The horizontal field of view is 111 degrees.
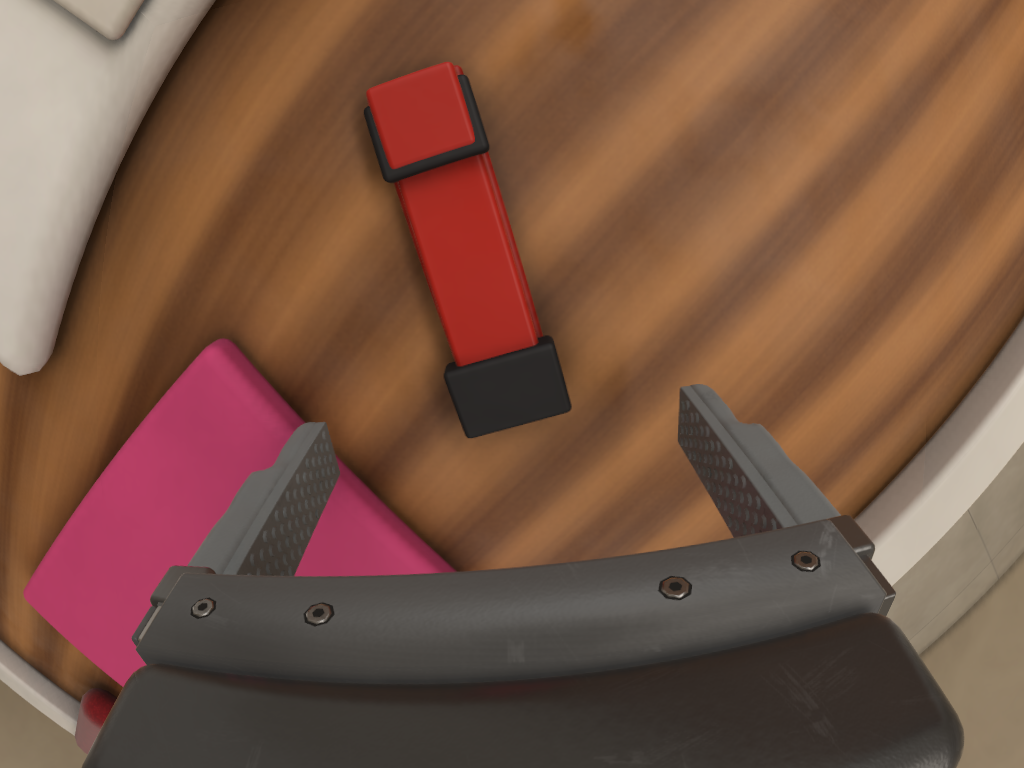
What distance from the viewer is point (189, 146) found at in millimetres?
151

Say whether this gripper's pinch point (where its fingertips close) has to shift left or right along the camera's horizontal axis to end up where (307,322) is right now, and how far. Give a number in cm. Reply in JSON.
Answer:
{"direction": "left", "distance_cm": 7.1}

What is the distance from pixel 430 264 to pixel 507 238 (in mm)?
26

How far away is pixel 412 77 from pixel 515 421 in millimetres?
115

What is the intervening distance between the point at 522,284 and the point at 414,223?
0.04 m

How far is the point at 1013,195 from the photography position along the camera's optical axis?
15.8 centimetres

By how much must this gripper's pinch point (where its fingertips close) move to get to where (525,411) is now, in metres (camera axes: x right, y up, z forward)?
(0.007, 0.006, 0.013)

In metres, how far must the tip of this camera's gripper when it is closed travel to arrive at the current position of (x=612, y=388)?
0.05

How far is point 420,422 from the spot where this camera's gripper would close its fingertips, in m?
0.04

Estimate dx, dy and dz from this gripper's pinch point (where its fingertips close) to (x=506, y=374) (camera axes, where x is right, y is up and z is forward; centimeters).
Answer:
(0.1, 1.8, 0.8)

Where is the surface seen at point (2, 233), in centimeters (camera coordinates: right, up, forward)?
(-19.4, 5.7, 12.9)

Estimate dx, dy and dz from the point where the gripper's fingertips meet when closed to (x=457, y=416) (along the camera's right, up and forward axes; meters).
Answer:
(-0.018, 0.003, 0.031)

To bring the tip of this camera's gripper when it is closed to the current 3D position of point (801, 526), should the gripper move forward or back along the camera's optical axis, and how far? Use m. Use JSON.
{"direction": "back", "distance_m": 0.090}

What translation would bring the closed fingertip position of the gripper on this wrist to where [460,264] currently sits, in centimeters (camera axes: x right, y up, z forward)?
(-1.4, 5.3, -0.1)

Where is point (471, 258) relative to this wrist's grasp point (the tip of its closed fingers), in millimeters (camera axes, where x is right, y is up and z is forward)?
(-10, 54, -2)

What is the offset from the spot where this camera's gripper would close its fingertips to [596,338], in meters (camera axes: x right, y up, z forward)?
(0.032, 0.031, 0.021)

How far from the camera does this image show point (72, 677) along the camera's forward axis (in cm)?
28.6

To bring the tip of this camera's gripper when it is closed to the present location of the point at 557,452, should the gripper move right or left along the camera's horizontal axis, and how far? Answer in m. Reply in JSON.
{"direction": "right", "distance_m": 0.020}

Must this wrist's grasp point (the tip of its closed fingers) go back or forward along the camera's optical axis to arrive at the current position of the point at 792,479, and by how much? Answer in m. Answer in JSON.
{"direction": "back", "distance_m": 0.058}

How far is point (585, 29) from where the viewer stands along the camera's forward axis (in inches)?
5.60
